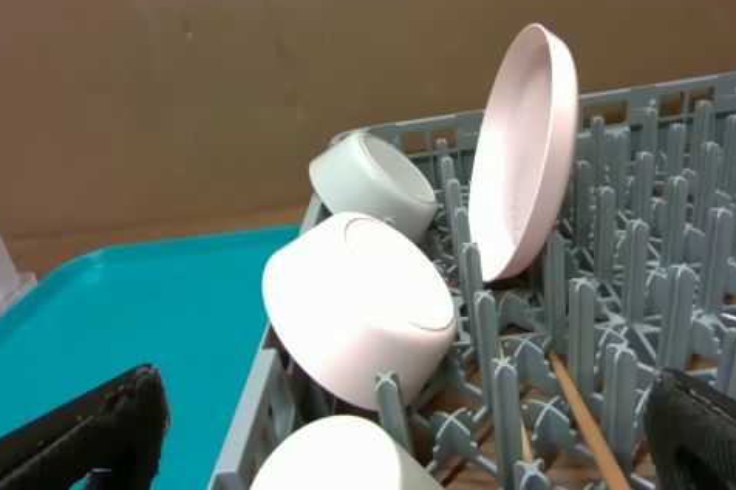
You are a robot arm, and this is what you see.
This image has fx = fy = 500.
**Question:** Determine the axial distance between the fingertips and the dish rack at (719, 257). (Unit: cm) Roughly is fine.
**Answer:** 21cm

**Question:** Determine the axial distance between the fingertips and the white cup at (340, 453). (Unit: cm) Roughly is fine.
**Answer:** 4cm

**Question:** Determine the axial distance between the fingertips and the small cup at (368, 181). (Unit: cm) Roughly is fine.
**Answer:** 28cm

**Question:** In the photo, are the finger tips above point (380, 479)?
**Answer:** Yes

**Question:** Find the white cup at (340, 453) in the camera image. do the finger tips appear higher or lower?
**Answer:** Higher

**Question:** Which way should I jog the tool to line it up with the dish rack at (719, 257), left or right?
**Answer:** Right

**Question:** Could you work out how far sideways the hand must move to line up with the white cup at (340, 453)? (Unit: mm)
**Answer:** Left 21mm

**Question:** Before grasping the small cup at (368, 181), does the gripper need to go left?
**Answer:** Yes

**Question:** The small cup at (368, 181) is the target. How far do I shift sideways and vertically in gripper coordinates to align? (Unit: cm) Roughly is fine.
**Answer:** Left 3cm and down 7cm

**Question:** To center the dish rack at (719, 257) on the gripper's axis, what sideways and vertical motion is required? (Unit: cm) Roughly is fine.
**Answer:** Right 20cm and down 9cm

